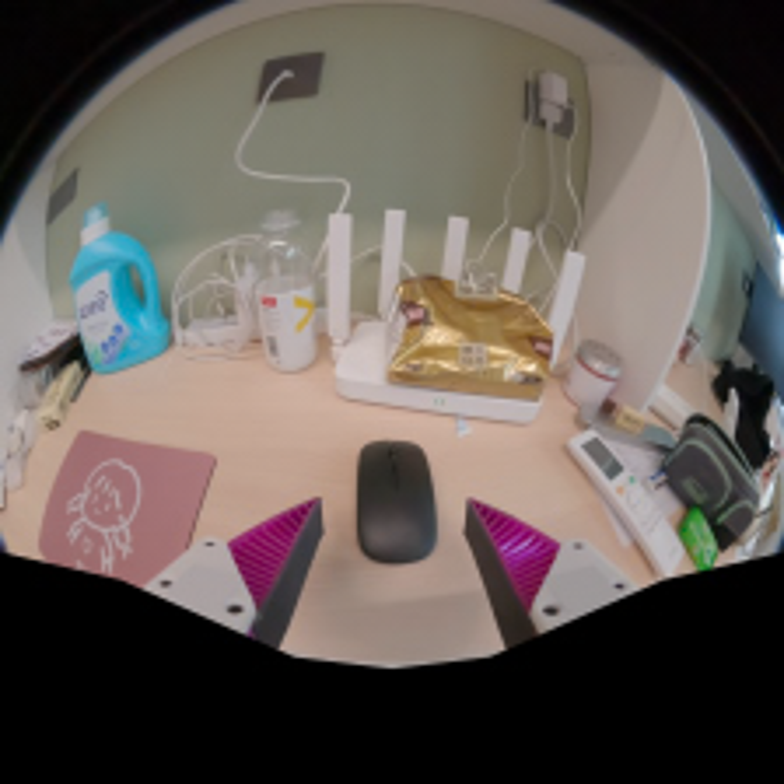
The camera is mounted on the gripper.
the small black mouse physical width (cm):
5.2
the small black mouse distance from viewpoint (cm):
20.4
